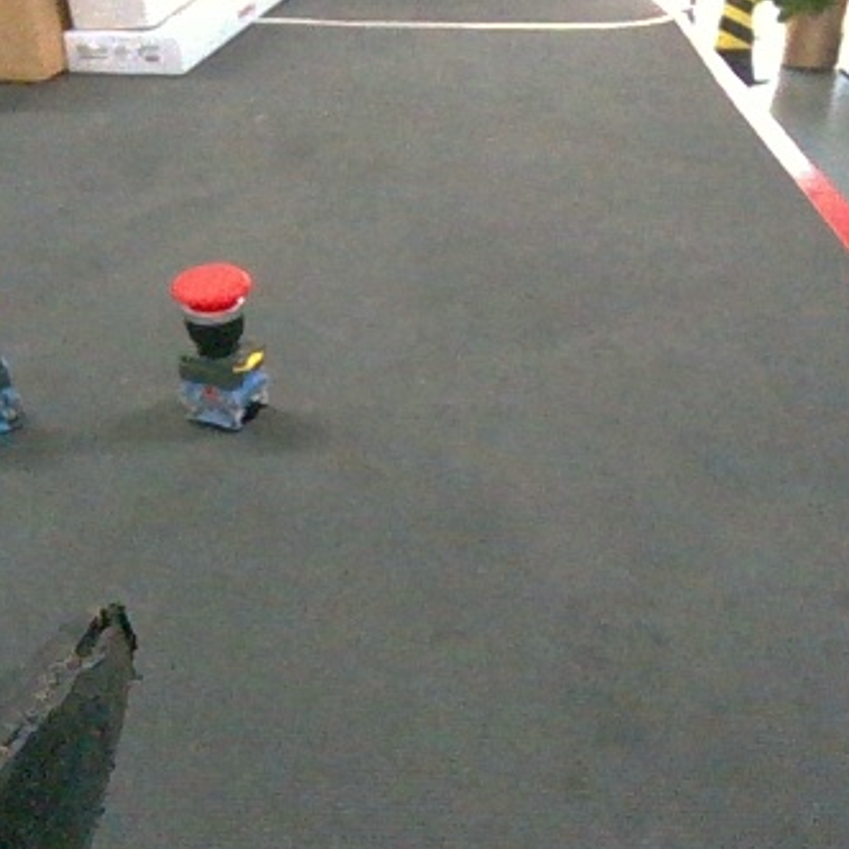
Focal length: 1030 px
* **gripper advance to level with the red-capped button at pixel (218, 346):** 0.380 meters.
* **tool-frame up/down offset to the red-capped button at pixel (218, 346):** 0.160 meters down.
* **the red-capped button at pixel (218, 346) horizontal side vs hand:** Left.
